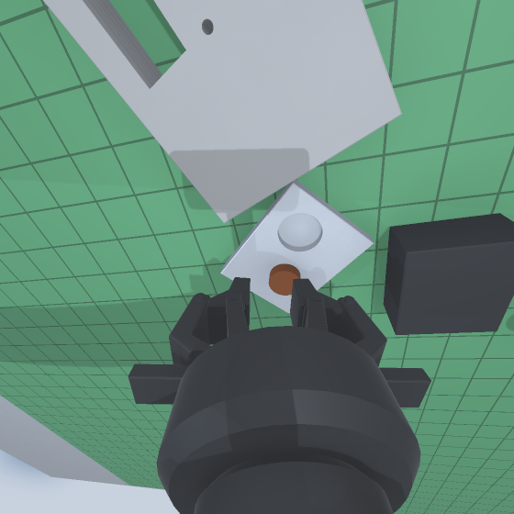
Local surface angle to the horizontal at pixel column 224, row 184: 0°
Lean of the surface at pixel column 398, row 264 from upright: 0°
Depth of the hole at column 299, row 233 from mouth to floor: 6 millimetres
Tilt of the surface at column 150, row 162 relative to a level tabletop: 0°
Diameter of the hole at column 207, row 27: 4 millimetres
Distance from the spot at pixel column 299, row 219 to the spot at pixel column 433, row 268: 74 millimetres
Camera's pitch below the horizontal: 54°
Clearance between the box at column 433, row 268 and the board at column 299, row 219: 10 millimetres
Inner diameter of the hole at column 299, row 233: 26 millimetres
